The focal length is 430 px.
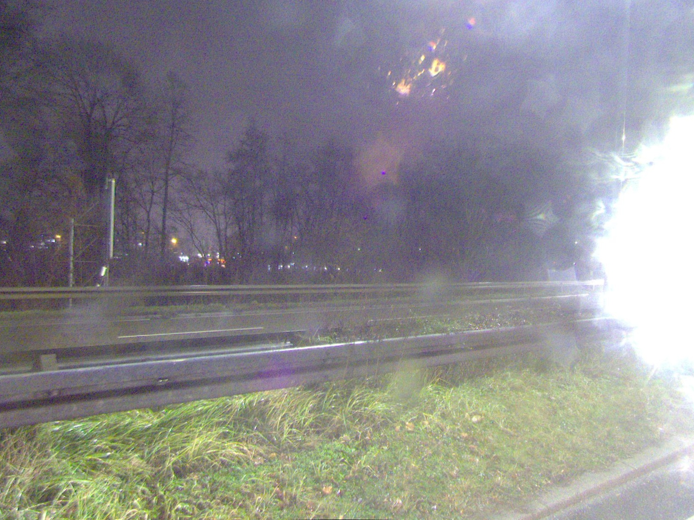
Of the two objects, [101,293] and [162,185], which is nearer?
[101,293]

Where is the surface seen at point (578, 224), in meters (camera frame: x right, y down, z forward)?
(20.32, -3.00, 37.59)

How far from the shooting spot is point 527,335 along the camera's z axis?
4952 mm

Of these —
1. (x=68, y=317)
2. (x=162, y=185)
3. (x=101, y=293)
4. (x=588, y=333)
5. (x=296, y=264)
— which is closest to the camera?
(x=588, y=333)

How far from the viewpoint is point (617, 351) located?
6026mm

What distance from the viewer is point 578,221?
123ft

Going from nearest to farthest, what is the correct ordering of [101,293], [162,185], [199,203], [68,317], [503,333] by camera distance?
[503,333]
[68,317]
[101,293]
[162,185]
[199,203]

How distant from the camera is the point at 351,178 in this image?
43.3 meters

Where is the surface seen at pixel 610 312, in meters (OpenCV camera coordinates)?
(3.84, 0.73, 6.26)

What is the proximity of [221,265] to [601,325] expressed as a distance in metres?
14.2

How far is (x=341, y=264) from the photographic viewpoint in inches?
825

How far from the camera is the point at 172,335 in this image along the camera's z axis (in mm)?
8132

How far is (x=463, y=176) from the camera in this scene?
75.9ft

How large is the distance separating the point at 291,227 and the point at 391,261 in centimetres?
1799

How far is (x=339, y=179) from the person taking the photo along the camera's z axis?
152 ft

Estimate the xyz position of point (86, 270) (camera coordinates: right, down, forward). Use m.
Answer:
(-7.85, 0.29, 12.83)

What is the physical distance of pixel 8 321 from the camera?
33.8 feet

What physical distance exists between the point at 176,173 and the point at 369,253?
82.8ft

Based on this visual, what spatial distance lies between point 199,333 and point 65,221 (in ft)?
22.7

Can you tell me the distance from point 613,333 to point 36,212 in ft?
52.0

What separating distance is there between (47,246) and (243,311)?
23.0 ft

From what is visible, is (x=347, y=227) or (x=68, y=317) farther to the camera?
(x=347, y=227)
